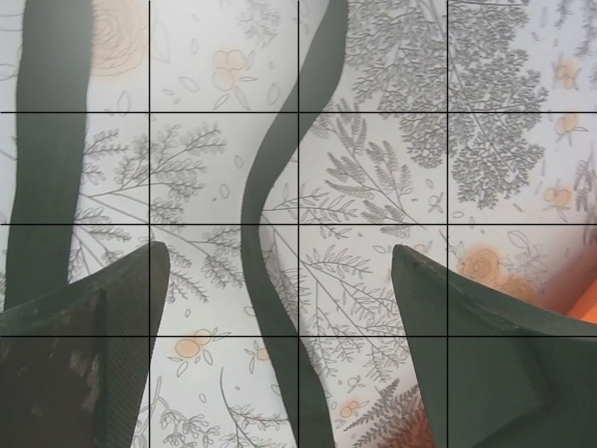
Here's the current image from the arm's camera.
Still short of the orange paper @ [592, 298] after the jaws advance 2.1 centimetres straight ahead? Yes
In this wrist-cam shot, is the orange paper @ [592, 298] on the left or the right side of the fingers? right
